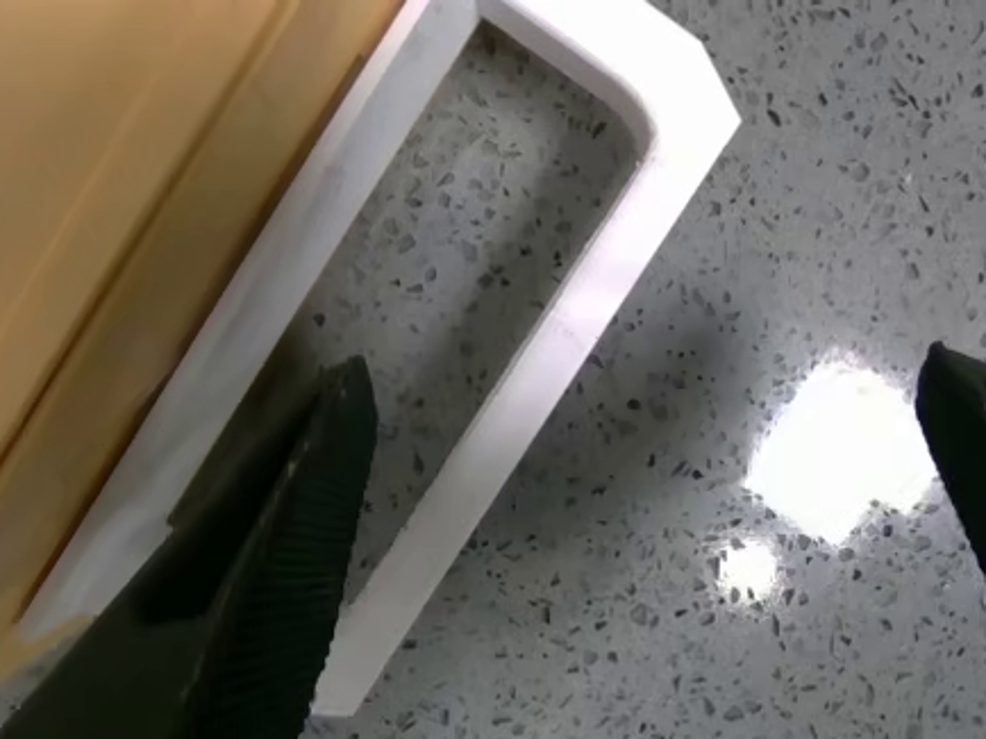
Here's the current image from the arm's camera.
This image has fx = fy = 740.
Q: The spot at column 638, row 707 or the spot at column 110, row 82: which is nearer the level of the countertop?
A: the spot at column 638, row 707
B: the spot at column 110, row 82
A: A
